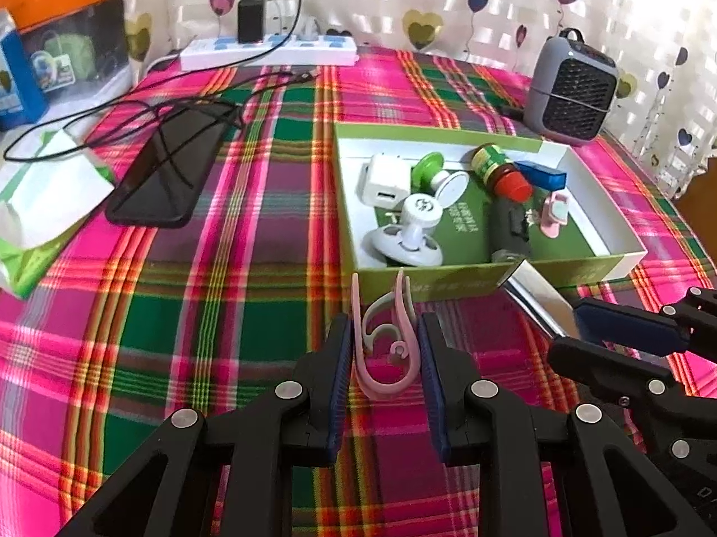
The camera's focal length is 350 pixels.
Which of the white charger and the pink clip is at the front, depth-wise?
the pink clip
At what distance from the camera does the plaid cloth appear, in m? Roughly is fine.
roughly 0.18m
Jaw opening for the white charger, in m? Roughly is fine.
roughly 0.04m
